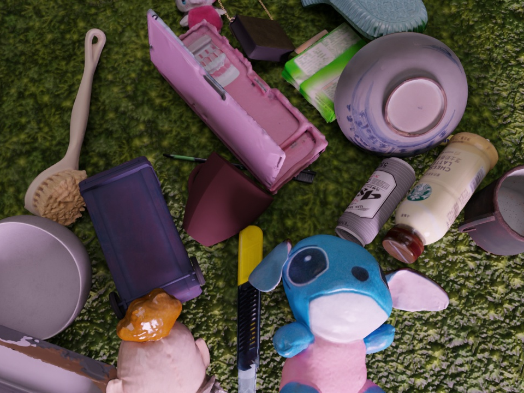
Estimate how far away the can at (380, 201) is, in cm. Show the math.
Edge pixels: (404, 161), (347, 240)
True size: about 11.1 cm
Size in pixels = sqrt((404 - 347)^2 + (240 - 161)^2) = 97 px
Focal length: about 500 px
Distance = focal length * true size / size in pixels = 500 * 11.1 / 97 = 57.2 cm
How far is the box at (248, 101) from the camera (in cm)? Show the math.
Edge pixels: (147, 10), (305, 168)
True size: about 25.3 cm
Size in pixels = sqrt((305 - 147)^2 + (168 - 10)^2) = 223 px
Distance = focal length * true size / size in pixels = 500 * 25.3 / 223 = 56.7 cm
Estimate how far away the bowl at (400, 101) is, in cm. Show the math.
Edge pixels: (335, 93), (468, 93)
True size: about 14.8 cm
Size in pixels = 468 - 335 = 133 px
Distance = focal length * true size / size in pixels = 500 * 14.8 / 133 = 55.6 cm
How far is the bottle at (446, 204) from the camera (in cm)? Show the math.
Edge pixels: (482, 137), (395, 258)
True size: about 16.7 cm
Size in pixels = sqrt((482 - 395)^2 + (258 - 137)^2) = 149 px
Distance = focal length * true size / size in pixels = 500 * 16.7 / 149 = 56.0 cm
